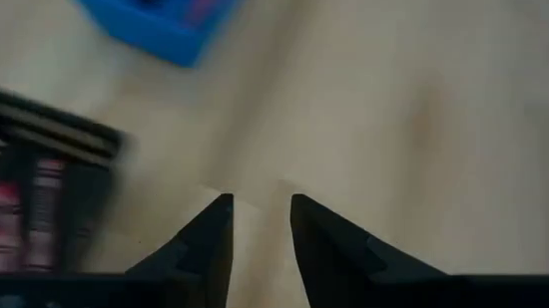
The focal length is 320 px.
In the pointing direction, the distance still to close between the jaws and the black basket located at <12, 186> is 94 mm.
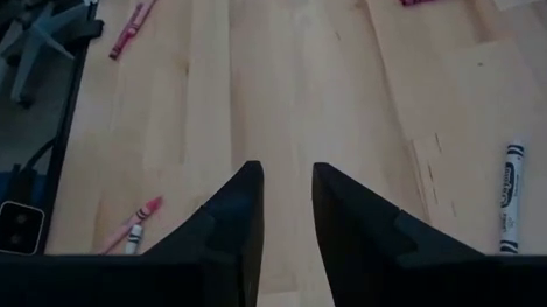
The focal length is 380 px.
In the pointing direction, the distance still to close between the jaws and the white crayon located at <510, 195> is 103 mm.
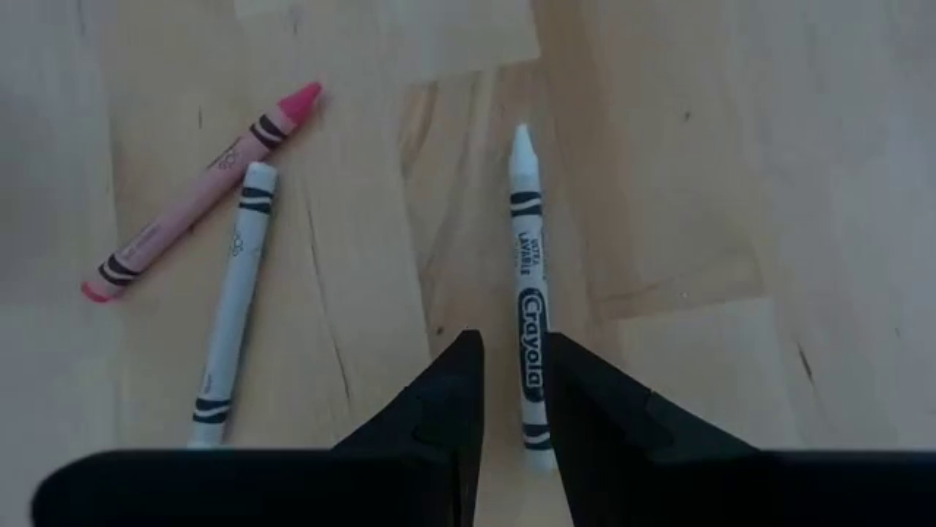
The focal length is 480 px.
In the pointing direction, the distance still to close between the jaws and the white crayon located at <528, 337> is 16 mm.
